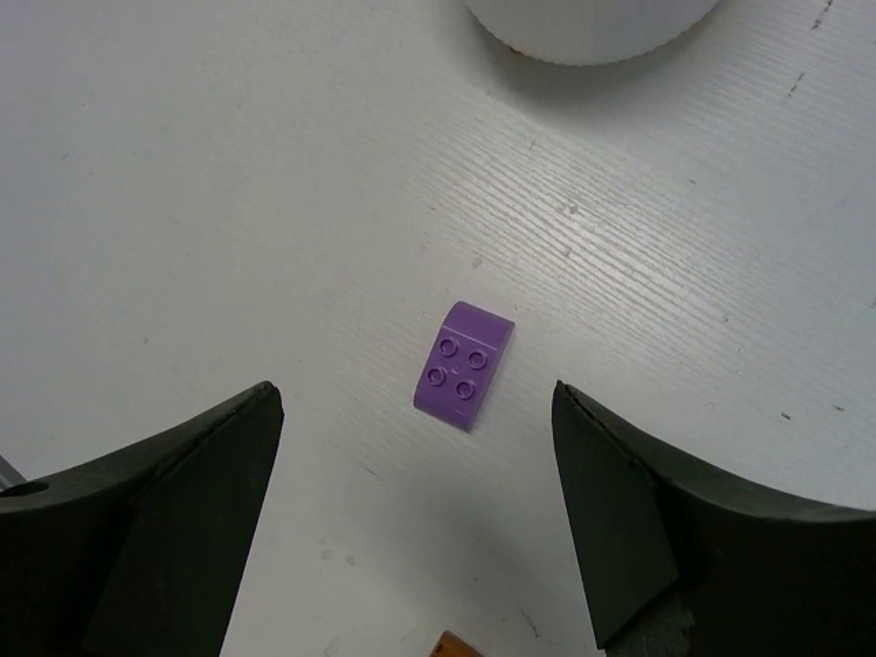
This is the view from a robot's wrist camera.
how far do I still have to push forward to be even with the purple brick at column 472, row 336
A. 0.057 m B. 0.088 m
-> B.
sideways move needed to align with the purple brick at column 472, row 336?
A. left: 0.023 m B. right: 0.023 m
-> B.
